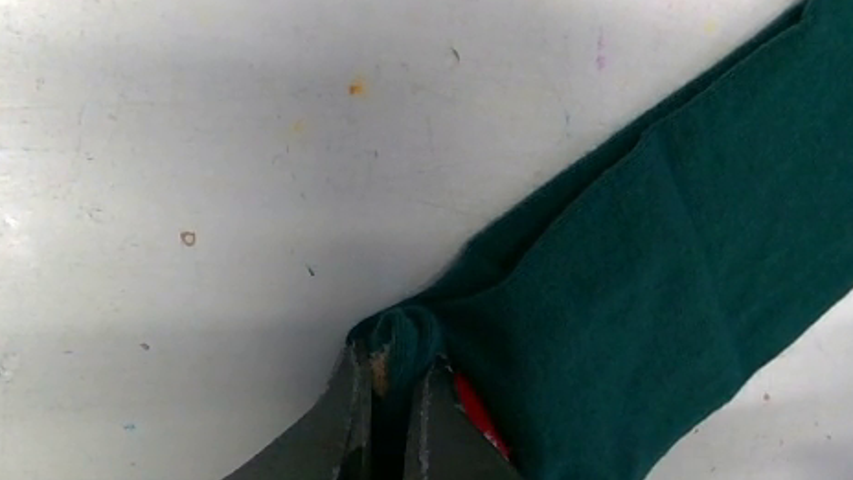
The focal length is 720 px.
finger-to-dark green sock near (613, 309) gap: 5.7 cm.
